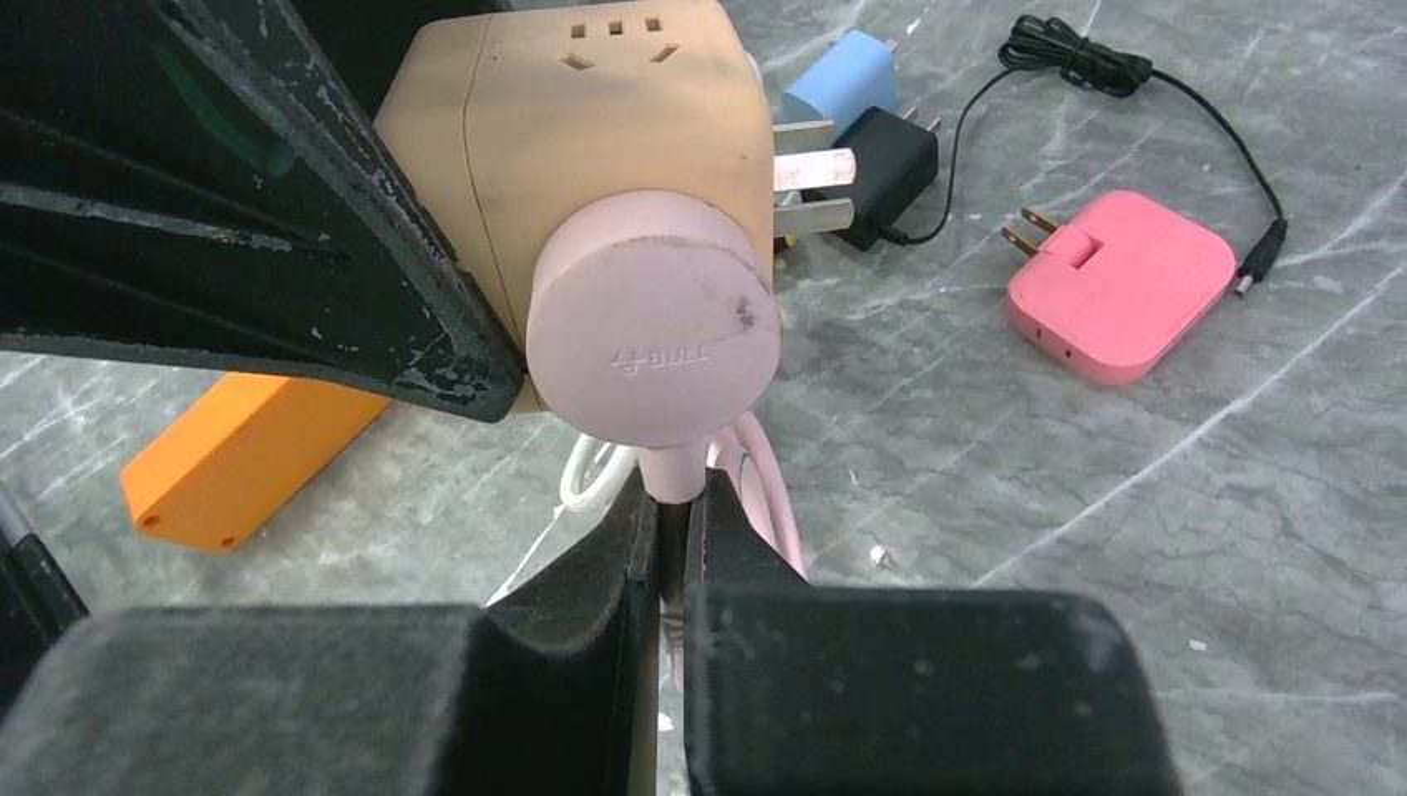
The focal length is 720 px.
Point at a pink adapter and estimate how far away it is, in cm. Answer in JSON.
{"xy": [1125, 274], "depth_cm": 25.3}
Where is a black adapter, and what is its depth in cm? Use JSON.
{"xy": [891, 145], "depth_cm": 29.2}
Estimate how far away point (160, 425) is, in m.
0.38
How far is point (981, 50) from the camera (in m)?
0.33
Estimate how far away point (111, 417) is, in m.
0.40
